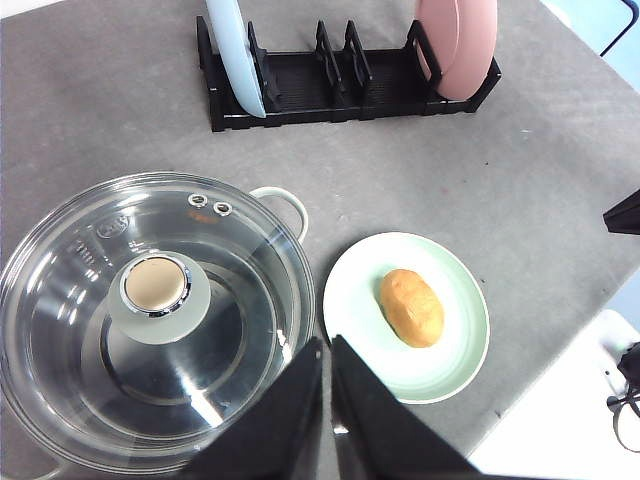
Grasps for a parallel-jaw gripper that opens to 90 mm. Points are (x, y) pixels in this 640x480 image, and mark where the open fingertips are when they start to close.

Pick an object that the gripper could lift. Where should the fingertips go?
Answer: [[381, 328], [436, 289]]

